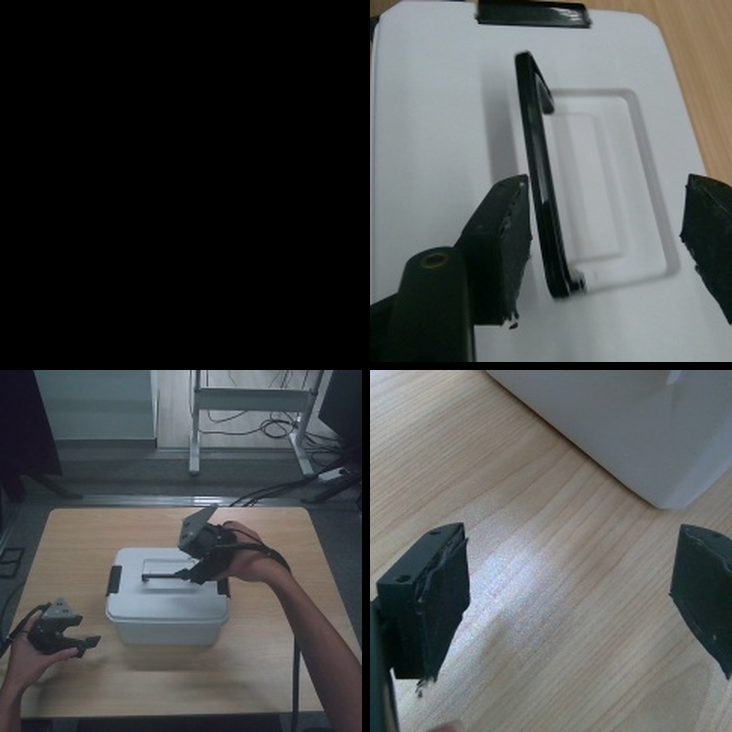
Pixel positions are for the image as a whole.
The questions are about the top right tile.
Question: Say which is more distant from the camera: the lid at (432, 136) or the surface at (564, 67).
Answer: the surface at (564, 67)

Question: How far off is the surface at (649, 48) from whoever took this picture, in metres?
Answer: 0.228 metres

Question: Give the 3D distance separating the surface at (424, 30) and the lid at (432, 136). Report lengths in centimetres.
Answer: 7.0 centimetres

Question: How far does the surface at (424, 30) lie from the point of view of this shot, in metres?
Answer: 0.203 metres

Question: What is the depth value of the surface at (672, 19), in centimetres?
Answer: 42.3 centimetres

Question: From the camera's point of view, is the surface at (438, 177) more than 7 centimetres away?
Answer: yes

